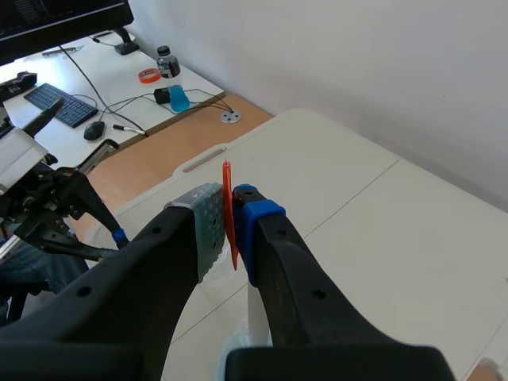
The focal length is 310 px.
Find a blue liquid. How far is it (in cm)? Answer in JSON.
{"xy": [178, 101], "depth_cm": 113.3}
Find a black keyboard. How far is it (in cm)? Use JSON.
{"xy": [75, 113], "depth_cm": 117.6}
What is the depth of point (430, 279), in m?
0.425
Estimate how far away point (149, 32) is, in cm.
148.1
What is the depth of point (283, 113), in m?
0.710
